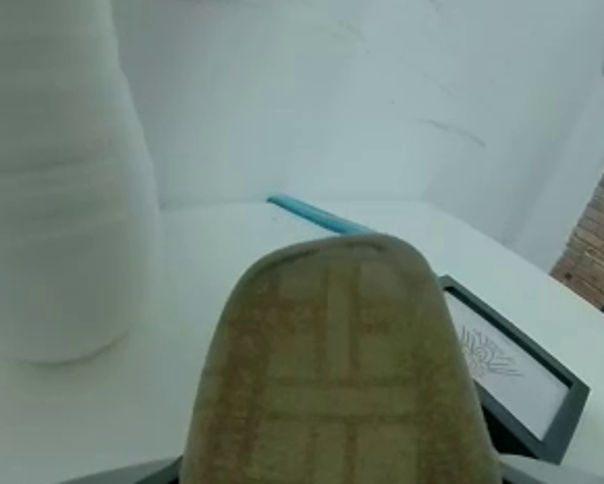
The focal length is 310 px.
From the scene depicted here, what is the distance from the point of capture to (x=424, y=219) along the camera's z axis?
0.445 metres

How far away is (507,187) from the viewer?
79.3 centimetres

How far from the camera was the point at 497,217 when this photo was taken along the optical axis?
86.0cm

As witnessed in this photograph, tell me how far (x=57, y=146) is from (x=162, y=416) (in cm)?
10.8

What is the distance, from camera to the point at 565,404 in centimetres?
14.0

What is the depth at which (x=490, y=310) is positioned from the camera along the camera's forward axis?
0.221 m

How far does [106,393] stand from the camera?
0.116 meters

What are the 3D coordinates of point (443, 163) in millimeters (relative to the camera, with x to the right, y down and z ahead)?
(246, -148, 535)

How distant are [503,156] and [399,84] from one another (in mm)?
466

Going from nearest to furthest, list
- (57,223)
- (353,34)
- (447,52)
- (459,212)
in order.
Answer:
(57,223), (353,34), (447,52), (459,212)

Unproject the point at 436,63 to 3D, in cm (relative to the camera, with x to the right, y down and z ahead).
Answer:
(17.9, -25.6, 40.4)

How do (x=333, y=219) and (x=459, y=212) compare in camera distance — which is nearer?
(x=333, y=219)

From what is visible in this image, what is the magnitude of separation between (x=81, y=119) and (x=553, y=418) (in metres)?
0.264

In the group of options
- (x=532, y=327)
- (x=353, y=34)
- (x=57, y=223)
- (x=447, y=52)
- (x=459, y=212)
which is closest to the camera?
(x=57, y=223)

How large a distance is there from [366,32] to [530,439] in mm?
389

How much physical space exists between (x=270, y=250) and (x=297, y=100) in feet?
0.527

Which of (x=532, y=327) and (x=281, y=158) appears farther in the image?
(x=281, y=158)

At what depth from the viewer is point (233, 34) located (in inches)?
9.72

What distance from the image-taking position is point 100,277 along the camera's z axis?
0.368ft

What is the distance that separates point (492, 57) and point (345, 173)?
1.206 ft

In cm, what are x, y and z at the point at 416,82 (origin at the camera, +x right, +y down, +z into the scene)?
(14.6, -21.9, 39.9)

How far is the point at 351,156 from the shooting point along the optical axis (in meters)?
0.397

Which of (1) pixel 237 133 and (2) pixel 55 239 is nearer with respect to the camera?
(2) pixel 55 239
